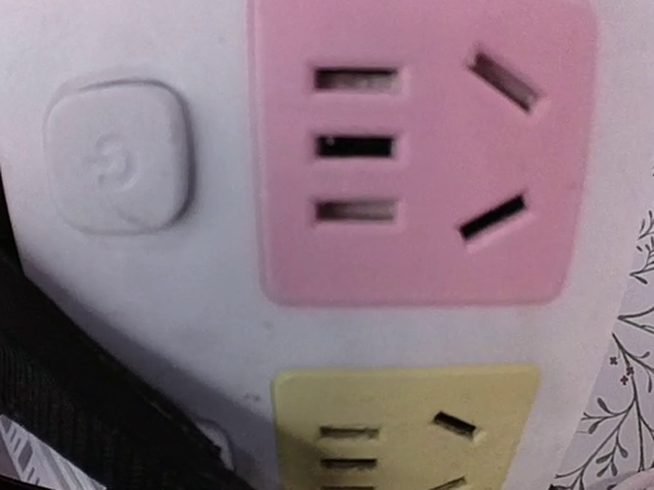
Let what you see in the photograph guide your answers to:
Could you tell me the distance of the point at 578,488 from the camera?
0.491 ft

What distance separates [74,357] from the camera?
43 mm

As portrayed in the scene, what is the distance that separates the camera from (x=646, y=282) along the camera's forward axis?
168 mm

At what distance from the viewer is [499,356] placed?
4.8cm

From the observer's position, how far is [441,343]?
0.156 ft

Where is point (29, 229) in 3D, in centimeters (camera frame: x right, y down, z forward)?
(-3.5, -0.2, 4.3)

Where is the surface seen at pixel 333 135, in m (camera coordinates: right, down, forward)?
(0.001, -0.011, 0.041)

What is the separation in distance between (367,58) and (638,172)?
33 mm

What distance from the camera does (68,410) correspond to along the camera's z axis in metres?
0.039

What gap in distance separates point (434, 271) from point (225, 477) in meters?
0.033

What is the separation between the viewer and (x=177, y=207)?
0.137 feet

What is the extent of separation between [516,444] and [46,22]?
79 mm

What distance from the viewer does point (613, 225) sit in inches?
1.68

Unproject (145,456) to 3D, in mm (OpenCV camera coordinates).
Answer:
(-20, 23, 40)

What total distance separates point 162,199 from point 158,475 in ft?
0.099

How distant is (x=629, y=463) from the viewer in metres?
0.144
